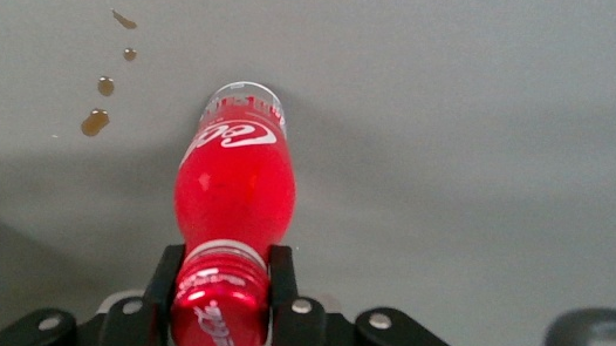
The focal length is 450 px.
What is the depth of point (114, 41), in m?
0.298
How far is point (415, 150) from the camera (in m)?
0.313
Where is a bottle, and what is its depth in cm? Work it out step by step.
Pixel: (235, 191)
Opposite edges: (178, 222), (287, 226)
Size in pixels = √((287 - 178)² + (226 - 222)²) = 109 px
Actual size ≈ 4.2 cm
Distance = focal length × actual size / size in pixels = 450 × 4.2 / 109 = 17.3 cm
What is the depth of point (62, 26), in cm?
29.6
